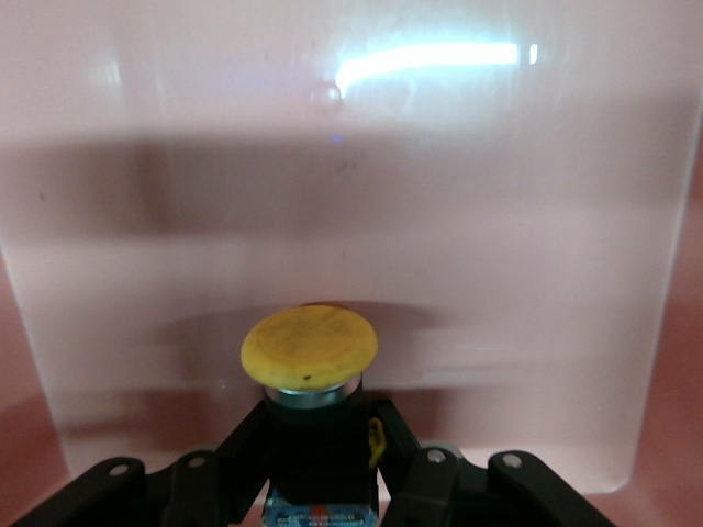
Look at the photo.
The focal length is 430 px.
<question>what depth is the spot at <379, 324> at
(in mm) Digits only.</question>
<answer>144</answer>
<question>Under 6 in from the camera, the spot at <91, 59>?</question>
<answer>yes</answer>
